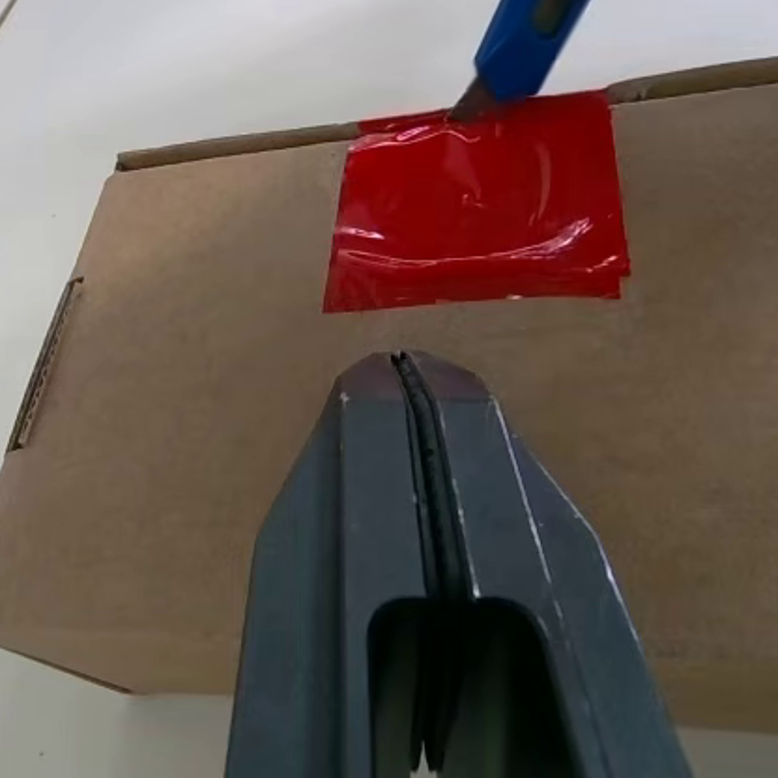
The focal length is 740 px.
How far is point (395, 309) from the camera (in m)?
0.113
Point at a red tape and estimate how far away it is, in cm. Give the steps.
Pixel: (489, 208)
Edges: (340, 207), (618, 194)
Apparent size = sqrt((618 - 340)^2 + (207 - 194)^2) = 278 px
Physical size ≈ 4.5 cm
Distance from the camera = focal length * physical size / apparent size = 740 * 4.5 / 278 = 12.0 cm
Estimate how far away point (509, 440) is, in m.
0.073
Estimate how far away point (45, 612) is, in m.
0.098
